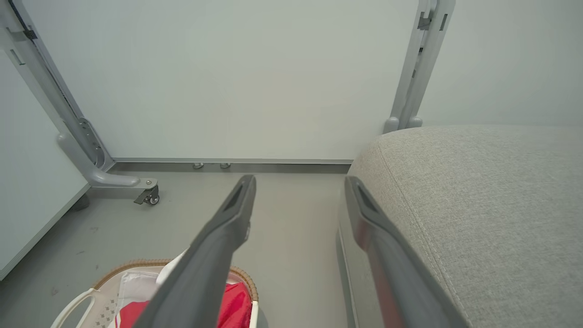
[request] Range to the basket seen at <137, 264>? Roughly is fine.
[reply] The estimated depth of the basket seen at <137, 264> from the camera is 16 inches.
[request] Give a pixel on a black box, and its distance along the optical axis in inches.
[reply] This image doesn't seem to have a black box in it.
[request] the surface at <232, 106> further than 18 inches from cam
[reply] yes
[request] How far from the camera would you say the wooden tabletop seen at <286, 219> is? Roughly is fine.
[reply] I can't spot any wooden tabletop.
